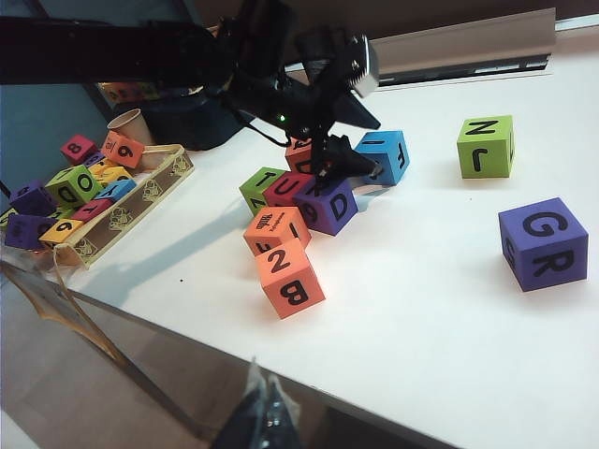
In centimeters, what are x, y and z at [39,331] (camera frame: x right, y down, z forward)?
(-128.2, 52.5, 206.6)

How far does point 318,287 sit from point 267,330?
0.069 metres

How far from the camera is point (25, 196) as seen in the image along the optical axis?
0.735 metres

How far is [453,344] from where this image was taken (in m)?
0.346

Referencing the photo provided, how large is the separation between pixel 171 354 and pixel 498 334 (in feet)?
4.874

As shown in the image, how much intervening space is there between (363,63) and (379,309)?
0.789ft

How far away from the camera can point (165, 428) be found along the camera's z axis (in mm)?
1369

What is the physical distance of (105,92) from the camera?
3.390ft

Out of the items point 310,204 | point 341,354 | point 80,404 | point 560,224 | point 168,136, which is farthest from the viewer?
point 80,404

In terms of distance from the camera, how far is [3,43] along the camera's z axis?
0.338 meters

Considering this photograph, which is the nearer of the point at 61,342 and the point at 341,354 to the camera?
the point at 341,354

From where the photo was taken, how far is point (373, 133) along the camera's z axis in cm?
55.5

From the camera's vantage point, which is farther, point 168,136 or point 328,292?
point 168,136

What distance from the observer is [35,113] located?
2.681 metres

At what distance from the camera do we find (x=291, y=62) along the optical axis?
1.012 meters

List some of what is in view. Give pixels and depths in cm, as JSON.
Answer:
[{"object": "purple block", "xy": [328, 206], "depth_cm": 48.3}]

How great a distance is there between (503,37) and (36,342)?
2221 millimetres

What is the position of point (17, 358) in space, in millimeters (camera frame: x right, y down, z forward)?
(-1324, 625, 1961)
